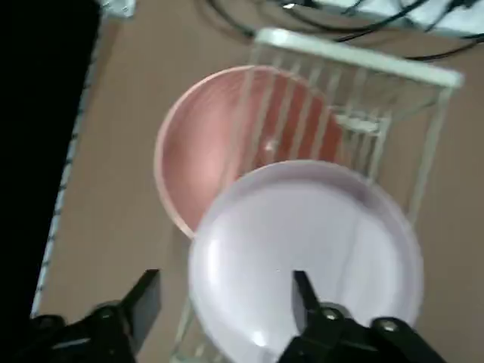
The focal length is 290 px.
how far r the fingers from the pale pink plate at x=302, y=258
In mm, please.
123 mm from the fingertips.
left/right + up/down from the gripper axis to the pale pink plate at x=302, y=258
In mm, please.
It's 60 mm right and 27 mm down.
